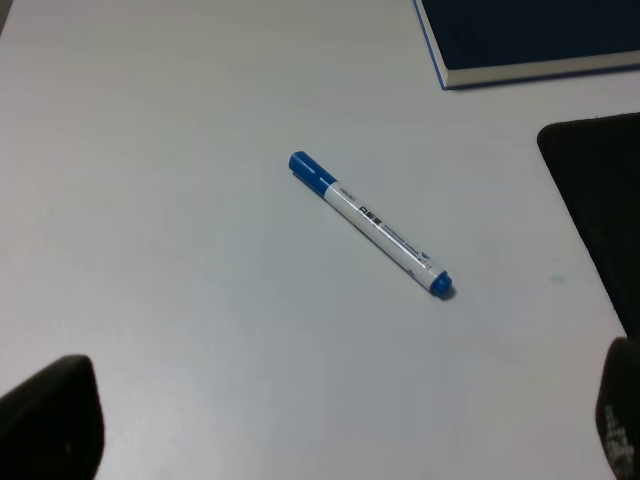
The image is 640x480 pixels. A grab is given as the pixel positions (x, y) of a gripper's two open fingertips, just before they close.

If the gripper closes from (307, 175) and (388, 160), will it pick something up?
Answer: No

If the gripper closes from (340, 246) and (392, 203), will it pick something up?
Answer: Yes

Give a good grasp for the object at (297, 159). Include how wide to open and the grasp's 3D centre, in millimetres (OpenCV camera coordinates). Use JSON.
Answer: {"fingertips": [[345, 239], [385, 208]], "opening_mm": 37, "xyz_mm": [26, -13, 396]}

